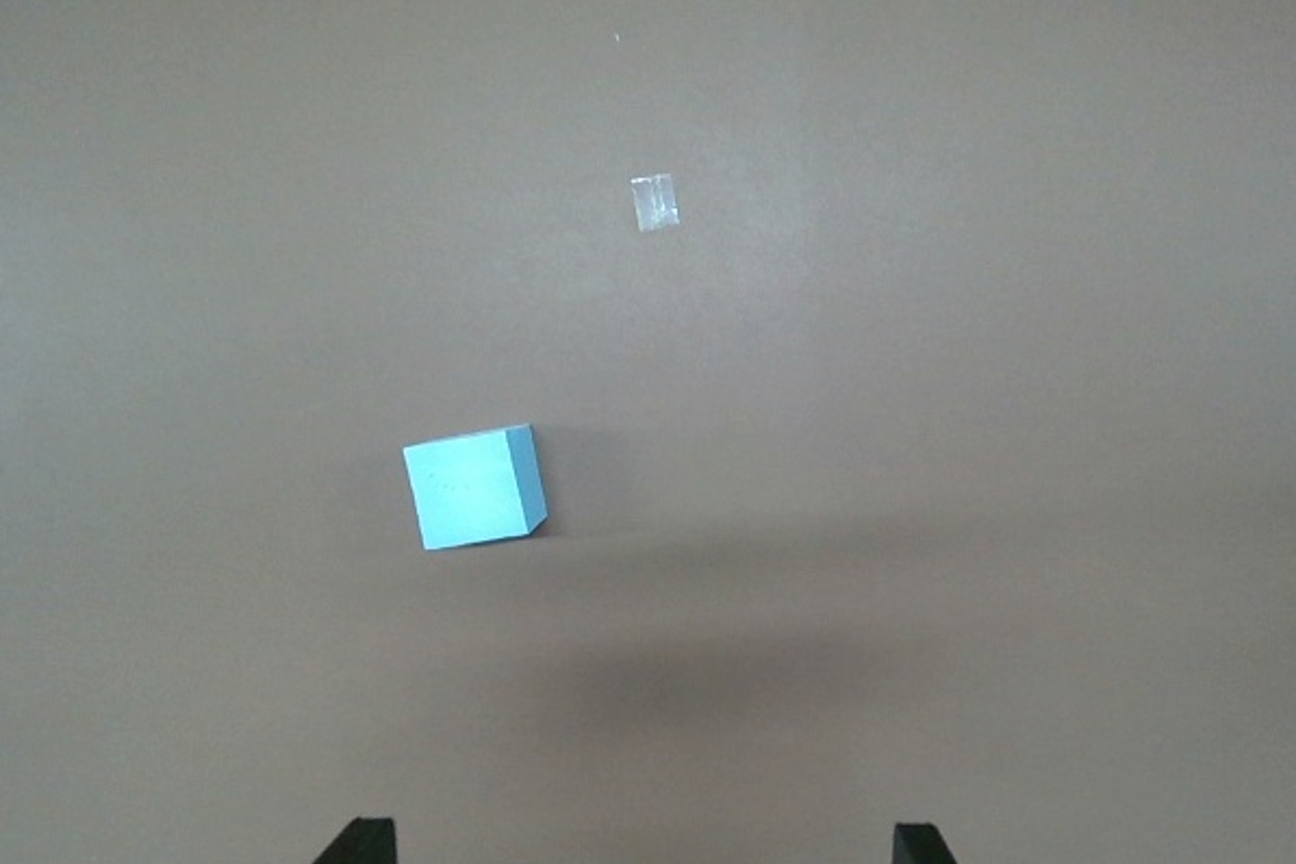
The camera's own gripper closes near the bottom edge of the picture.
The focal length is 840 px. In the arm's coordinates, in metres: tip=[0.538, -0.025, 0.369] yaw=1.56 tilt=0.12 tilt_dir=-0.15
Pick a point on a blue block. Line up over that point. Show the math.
Blue block: pixel (474, 480)
Spot straight below the gripper: (694, 495)
Error right in the image ≈ -0.120 m
Error up in the image ≈ 0.023 m
Image right, in the arm's axes = (cos(yaw), sin(yaw)) = (cos(1.56), sin(1.56)) = (0.011, 1.000)
Image up, in the arm's axes = (-sin(yaw), cos(yaw)) = (-1.000, 0.011)
Move = error right × image right + error up × image up = -0.120 × (0.011, 1.000) + 0.023 × (-1.000, 0.011) = (-0.024, -0.120) m
Goal = tip + move = (0.538, -0.025) + (-0.024, -0.120) = (0.514, -0.145) m
Distance to move = √((-0.024)² + (-0.120)²) = 0.122 m
Lined up already (within 0.02 m)? 0.122 ≥ 0.02, so no
